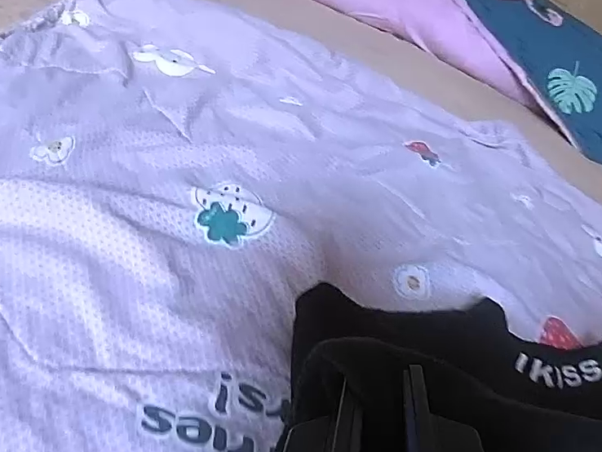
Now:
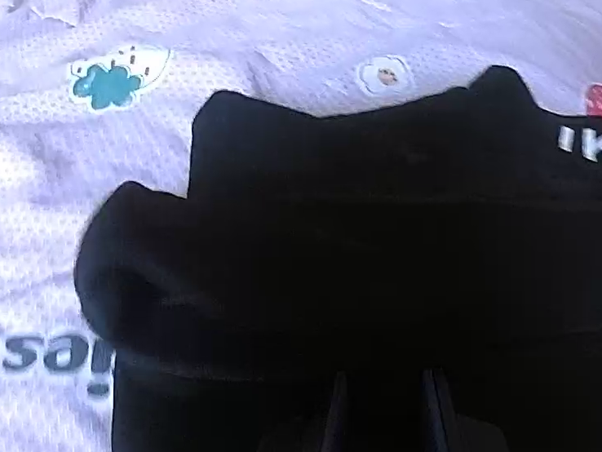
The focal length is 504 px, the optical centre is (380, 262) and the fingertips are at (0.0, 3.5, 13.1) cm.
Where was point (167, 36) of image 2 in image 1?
[262, 186]
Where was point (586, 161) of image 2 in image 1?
[529, 381]
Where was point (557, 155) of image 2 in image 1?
[512, 373]
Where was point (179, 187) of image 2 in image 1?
[274, 335]
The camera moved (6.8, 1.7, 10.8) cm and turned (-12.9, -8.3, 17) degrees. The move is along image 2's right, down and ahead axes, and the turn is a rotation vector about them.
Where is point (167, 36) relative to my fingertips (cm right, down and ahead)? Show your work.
Match in image 1: (262, 186)
Lens distortion: too large to triangulate
Depth by eye: about 27.0 cm
Right of the camera: about -13.2 cm
Down from the camera: about -14.1 cm
From the fingertips = (right, down, depth) - fingertips = (-13.2, -14.1, 27.0) - (0.0, 3.5, 13.1) = (-13.2, -17.6, 13.9) cm
Is that point where the fingertips would close? no
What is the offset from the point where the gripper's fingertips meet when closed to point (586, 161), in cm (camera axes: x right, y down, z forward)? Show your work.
Match in image 1: (529, 381)
Lens distortion: too large to triangulate
Depth by eye: about 23.6 cm
Right of the camera: about 10.4 cm
Down from the camera: about -5.1 cm
From the fingertips = (right, down, depth) - fingertips = (10.4, -5.1, 23.6) - (0.0, 3.5, 13.1) = (10.4, -8.6, 10.5) cm
Is that point where the fingertips would close? no
